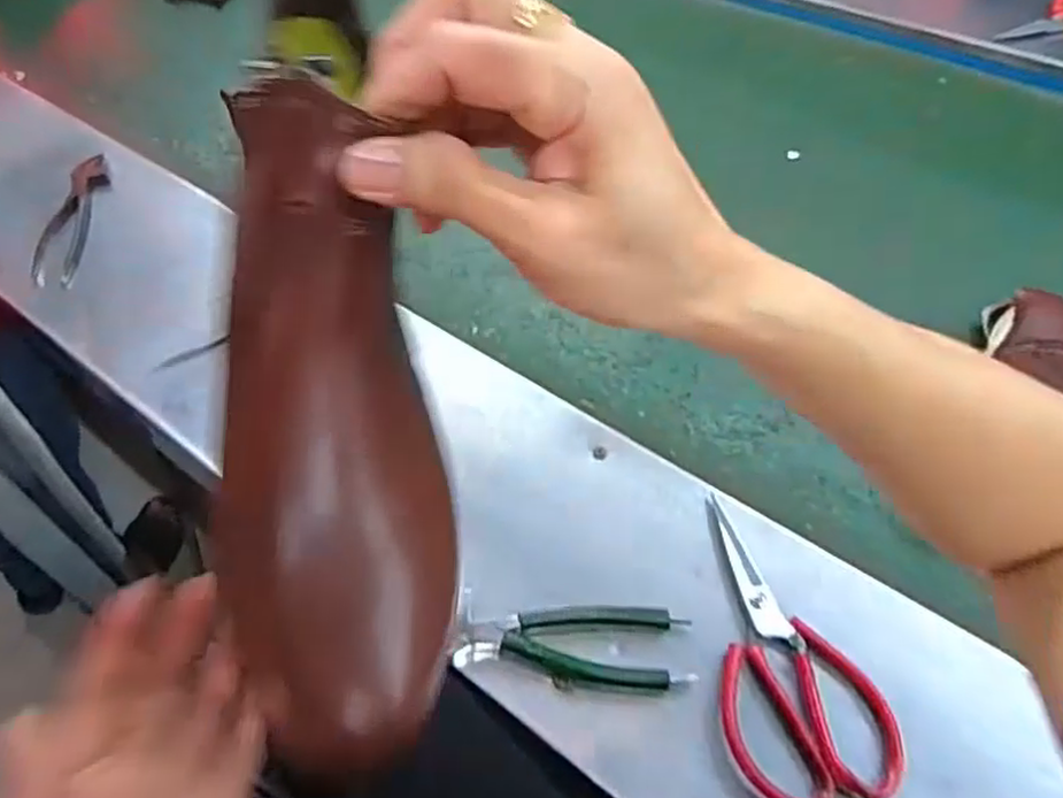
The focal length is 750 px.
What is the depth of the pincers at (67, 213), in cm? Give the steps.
Edge pixels: (92, 156), (42, 286)
Actual size ≈ 15.7 cm
Size in the image = sqrt((92 - 42)^2 + (286 - 156)^2) = 139 px
Distance from the camera = focal length * actual size / size in the image = 750 * 15.7 / 139 = 84.7 cm
